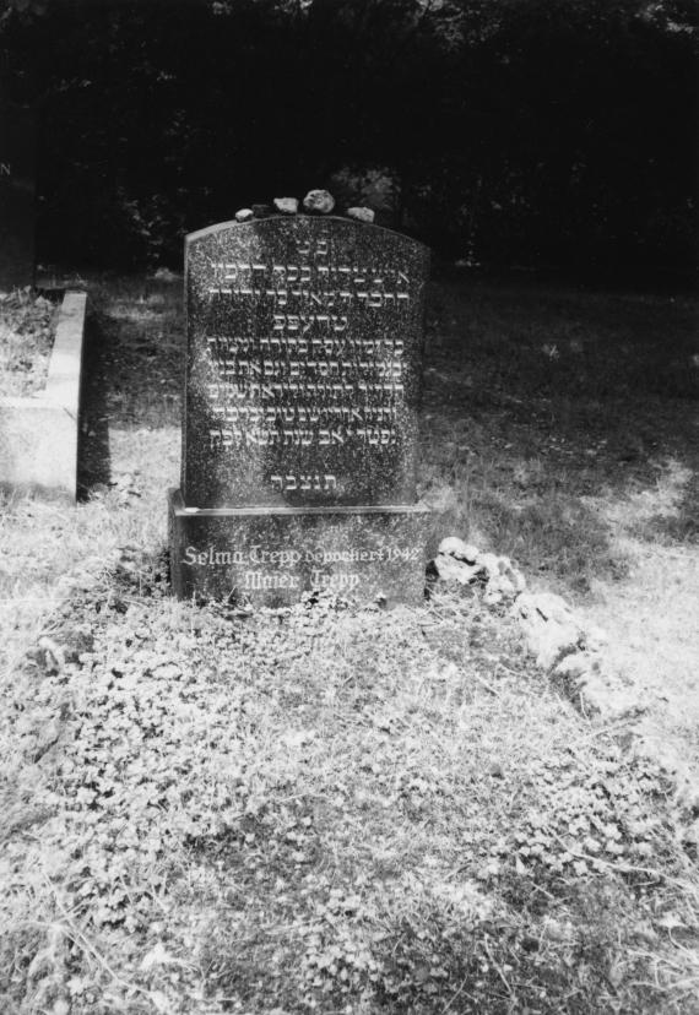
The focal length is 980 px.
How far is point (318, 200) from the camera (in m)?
4.320
